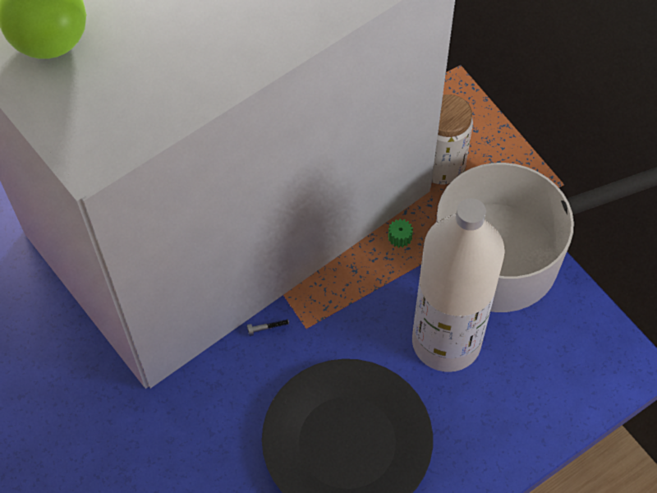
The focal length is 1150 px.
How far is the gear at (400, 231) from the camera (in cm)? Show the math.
Real span ≈ 3.6 cm
Edge pixels: (399, 247), (401, 220)
Apparent span = √((401 - 399)² + (247 - 220)²) = 27 px
Depth = focal length · real span / apparent span = 1150 · 3.6 / 27 = 153.3 cm
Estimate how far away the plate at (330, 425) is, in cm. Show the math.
Real span ≈ 20.2 cm
Edge pixels: (263, 425), (431, 425)
Apparent span = 431 - 263 = 168 px
Depth = focal length · real span / apparent span = 1150 · 20.2 / 168 = 138.3 cm
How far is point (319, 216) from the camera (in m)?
1.40
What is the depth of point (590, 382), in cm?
142.8
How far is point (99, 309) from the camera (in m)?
1.35
